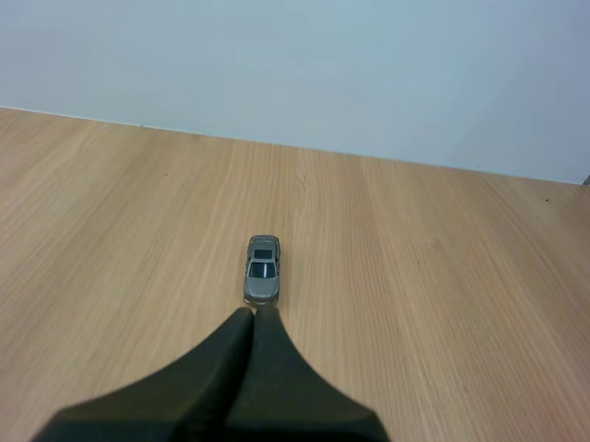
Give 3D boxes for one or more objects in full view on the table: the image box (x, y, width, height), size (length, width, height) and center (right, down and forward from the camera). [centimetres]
1. gray toy car: [243, 235, 37, 72], [5.8, 2.5, 2.1], [-2.5, 3.9, 27.4] cm

